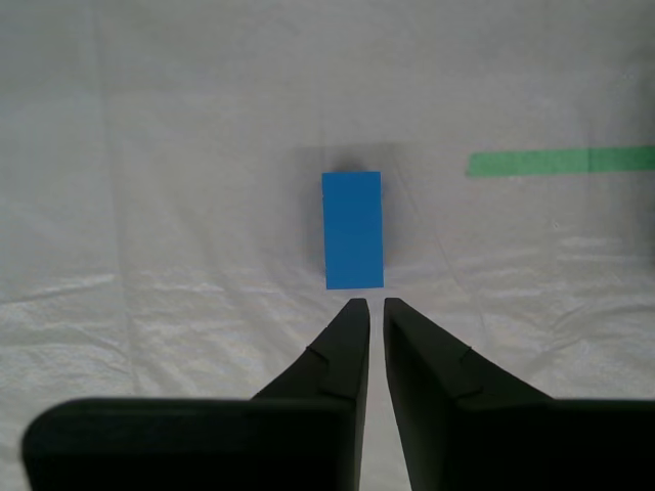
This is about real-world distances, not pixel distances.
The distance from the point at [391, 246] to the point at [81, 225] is 24.1 cm.
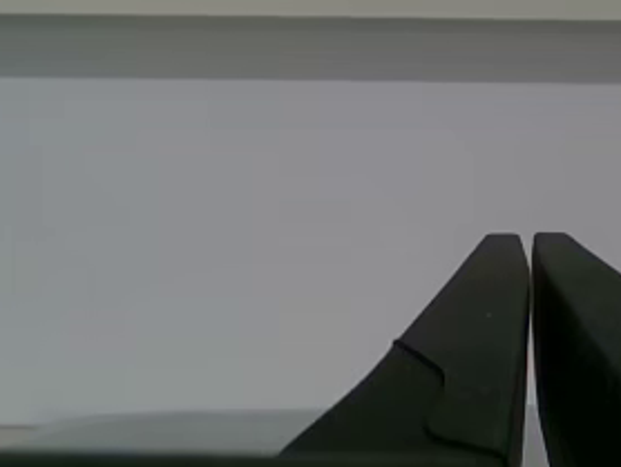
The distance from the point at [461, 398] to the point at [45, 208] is 56.6 cm.
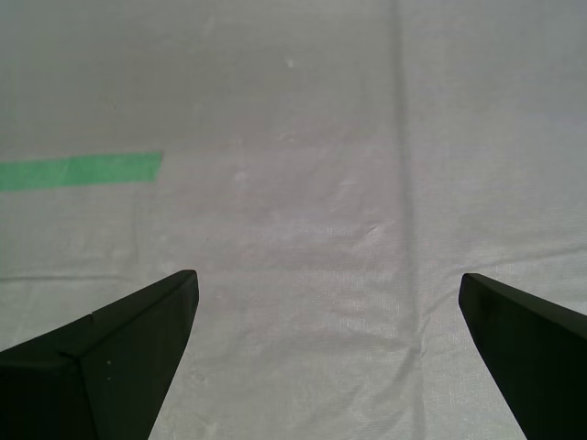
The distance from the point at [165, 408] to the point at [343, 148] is 21.8 cm.
